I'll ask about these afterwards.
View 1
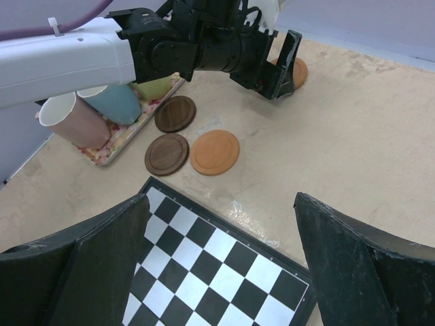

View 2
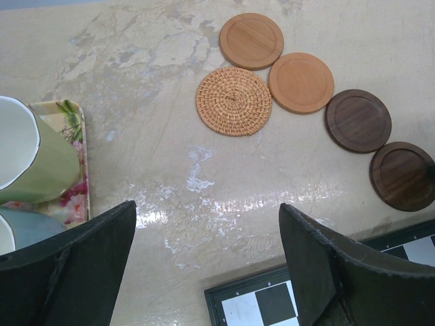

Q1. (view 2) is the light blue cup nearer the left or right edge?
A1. left

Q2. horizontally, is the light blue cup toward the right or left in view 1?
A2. left

